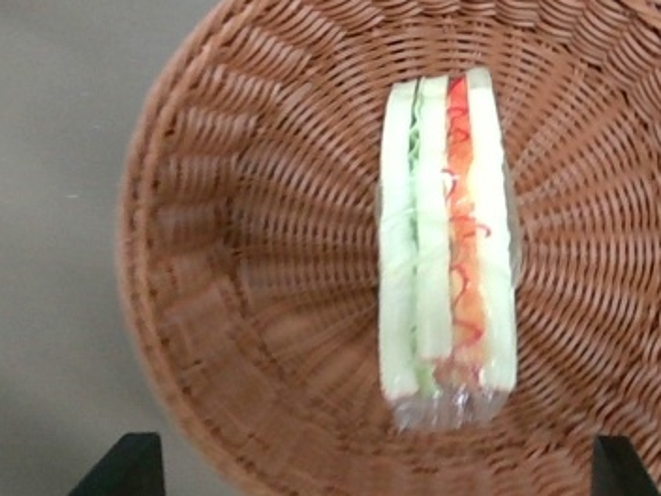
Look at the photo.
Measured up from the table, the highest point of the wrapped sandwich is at 0.130 m.
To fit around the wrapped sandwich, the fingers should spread 0.049 m.
